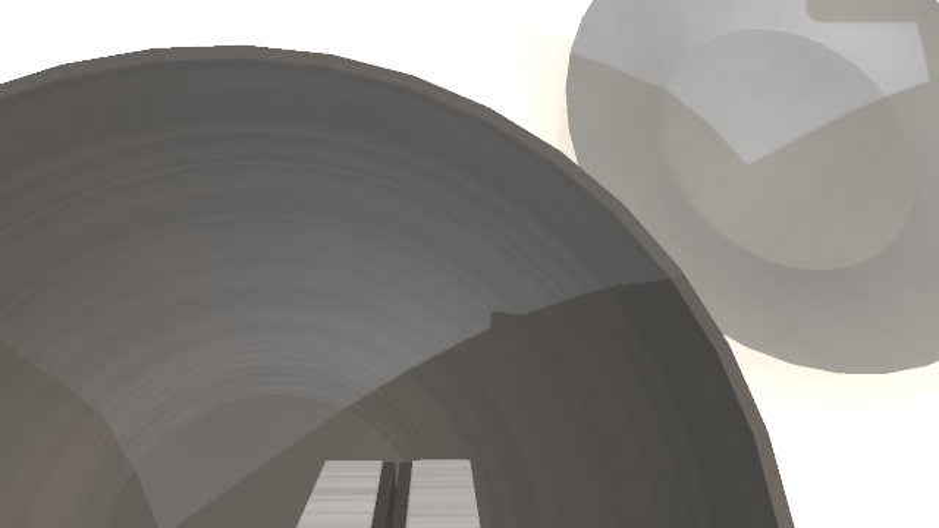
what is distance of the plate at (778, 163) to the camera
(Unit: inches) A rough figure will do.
Approximately 9 inches
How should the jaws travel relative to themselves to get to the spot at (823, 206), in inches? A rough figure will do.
5 inches right, 1 inch up and 5 inches forward
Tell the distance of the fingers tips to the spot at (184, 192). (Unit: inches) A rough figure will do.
Approximately 4 inches
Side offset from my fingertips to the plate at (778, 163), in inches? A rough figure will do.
4 inches right
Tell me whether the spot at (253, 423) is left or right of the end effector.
Left
